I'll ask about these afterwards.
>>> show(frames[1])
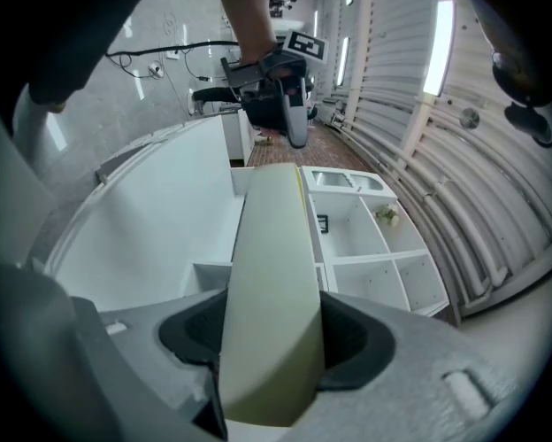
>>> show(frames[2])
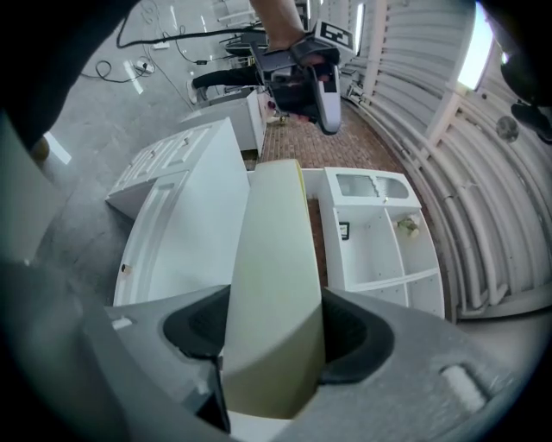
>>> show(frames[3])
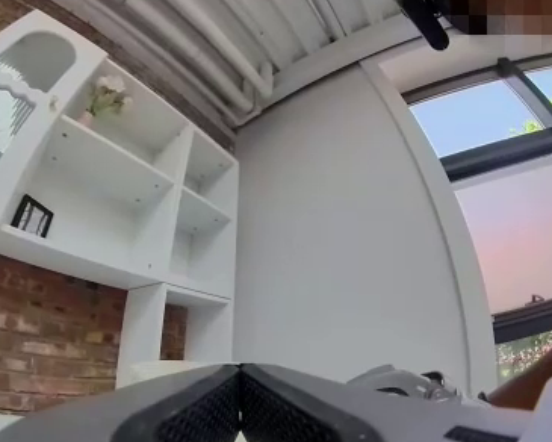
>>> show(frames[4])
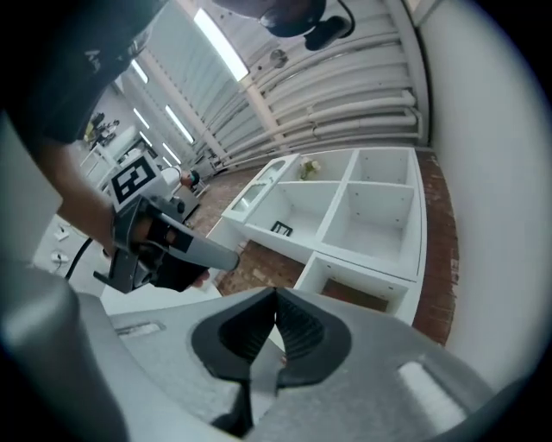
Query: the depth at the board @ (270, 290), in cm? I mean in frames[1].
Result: Approximately 9.6 centimetres
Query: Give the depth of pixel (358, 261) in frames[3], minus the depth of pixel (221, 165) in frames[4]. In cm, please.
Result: -214.8 centimetres
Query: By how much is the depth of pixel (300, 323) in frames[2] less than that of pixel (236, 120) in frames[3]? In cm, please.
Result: 156.0 centimetres
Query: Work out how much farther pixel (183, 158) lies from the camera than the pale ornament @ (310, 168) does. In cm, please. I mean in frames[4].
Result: Approximately 367.0 centimetres
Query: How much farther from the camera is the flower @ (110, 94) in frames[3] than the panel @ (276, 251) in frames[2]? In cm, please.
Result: 48.3 centimetres
